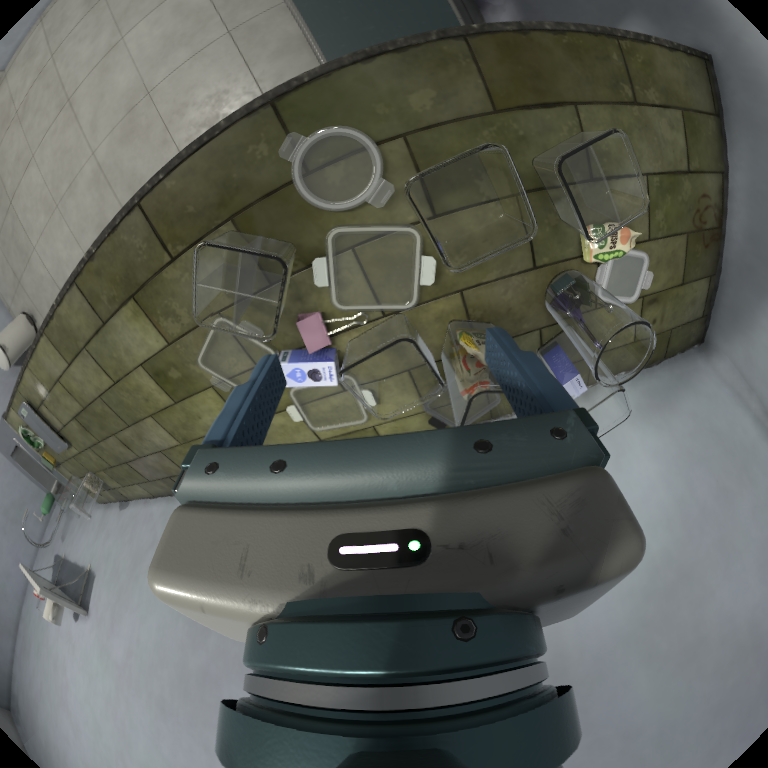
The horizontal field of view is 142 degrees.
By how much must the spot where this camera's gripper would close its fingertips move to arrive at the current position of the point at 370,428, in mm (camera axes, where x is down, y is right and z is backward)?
(96, -24, -396)

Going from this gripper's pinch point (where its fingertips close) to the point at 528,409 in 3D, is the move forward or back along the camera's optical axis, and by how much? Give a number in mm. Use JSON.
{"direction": "back", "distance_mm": 54}

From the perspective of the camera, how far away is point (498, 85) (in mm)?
207

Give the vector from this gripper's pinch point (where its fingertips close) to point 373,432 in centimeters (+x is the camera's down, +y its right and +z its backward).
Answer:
(10.4, -1.9, -40.4)

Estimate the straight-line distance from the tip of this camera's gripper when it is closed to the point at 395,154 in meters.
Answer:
0.254

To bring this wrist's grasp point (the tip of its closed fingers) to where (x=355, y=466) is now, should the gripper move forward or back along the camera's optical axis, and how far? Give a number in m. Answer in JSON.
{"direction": "back", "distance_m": 0.093}

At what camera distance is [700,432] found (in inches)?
13.35

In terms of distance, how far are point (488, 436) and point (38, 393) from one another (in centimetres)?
106.2

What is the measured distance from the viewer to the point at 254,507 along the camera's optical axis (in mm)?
63

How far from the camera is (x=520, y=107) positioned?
222 millimetres

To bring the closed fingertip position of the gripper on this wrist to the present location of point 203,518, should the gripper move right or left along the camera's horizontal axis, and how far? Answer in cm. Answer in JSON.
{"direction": "left", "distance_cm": 4.1}

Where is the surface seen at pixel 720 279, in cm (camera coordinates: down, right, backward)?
(-20.4, 65.6, -32.1)

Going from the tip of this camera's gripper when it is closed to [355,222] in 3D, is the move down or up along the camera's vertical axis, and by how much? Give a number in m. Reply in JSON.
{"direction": "up", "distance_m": 0.170}

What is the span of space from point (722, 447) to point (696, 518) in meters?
0.152

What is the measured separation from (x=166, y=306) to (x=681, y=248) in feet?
2.702

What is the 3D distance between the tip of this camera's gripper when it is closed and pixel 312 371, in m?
0.279

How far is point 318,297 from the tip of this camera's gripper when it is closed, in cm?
25.6

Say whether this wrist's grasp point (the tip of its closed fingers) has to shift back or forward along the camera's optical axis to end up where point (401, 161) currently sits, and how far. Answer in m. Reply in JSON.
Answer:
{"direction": "forward", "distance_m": 0.112}

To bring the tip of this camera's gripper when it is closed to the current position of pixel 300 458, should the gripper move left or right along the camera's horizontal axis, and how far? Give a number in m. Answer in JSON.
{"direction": "left", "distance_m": 0.020}

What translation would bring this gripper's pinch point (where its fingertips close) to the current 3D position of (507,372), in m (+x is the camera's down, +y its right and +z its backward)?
(0.010, 0.055, 0.034)
